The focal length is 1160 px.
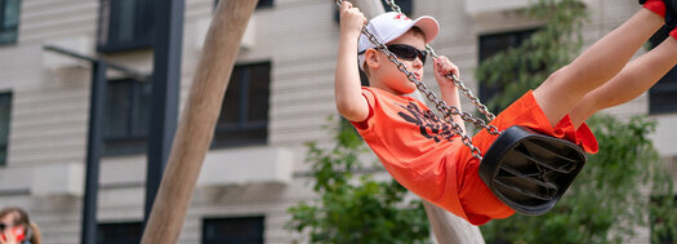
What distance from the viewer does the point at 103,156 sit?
878 inches

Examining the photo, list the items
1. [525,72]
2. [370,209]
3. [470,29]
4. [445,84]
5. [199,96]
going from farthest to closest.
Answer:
1. [470,29]
2. [525,72]
3. [370,209]
4. [199,96]
5. [445,84]

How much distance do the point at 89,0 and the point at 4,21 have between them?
277cm

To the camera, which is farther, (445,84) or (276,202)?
(276,202)

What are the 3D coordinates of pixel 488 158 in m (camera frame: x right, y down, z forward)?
(0.48, 0.12, 3.71)

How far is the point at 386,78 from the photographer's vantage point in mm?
4664

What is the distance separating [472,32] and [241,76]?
15.2 feet

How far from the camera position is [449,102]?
192 inches

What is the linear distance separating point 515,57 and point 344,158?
11.0ft

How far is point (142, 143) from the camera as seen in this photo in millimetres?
21875

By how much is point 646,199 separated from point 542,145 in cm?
1287

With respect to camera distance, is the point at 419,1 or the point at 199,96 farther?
the point at 419,1

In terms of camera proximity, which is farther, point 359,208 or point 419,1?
point 419,1

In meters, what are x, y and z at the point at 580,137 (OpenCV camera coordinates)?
(0.84, 0.05, 4.04)

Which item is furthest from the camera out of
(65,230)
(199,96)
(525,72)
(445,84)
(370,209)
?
(65,230)

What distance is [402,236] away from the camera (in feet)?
39.5

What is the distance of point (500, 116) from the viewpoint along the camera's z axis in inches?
154

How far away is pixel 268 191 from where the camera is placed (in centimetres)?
1998

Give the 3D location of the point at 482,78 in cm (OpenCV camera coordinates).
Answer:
(196, -59, 1576)

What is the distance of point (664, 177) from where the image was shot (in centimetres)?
1388

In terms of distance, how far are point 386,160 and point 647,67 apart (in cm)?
110

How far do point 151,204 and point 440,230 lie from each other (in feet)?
8.37

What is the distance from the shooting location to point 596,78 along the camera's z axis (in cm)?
363
